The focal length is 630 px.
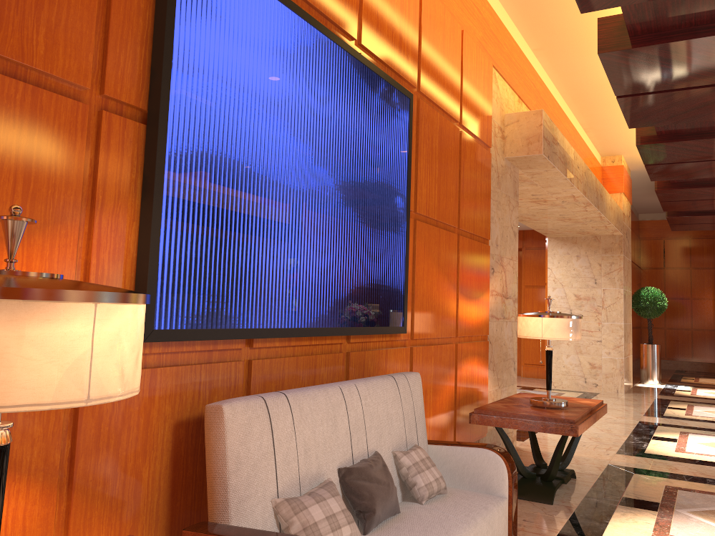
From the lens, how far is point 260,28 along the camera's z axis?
2528mm

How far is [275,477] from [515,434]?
14.6ft

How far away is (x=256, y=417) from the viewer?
7.19 feet

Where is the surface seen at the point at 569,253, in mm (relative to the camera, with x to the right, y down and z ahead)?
(3862, -263, 11557)

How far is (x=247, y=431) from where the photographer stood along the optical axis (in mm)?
2142

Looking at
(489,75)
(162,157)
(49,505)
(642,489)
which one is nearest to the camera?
(49,505)

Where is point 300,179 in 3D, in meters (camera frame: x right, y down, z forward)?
(-0.25, -0.39, 2.78)

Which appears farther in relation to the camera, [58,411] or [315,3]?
[315,3]

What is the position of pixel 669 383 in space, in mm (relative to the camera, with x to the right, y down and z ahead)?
(6400, 2359, 13104)

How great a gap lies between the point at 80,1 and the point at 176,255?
0.83 meters

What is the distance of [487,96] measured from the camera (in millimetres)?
5351

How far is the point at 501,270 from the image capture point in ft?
19.1

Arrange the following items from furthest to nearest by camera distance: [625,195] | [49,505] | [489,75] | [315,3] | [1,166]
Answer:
1. [625,195]
2. [489,75]
3. [315,3]
4. [49,505]
5. [1,166]

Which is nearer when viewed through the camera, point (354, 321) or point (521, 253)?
point (354, 321)

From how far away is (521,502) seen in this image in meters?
4.37

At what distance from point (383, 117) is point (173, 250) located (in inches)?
69.4

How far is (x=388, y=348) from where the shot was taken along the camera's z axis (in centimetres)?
371

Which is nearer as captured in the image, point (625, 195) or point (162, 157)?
point (162, 157)

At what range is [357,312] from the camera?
10.6 ft

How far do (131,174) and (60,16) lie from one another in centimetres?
50

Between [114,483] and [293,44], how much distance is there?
1868mm

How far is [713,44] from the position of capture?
457 centimetres

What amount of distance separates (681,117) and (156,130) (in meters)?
5.83
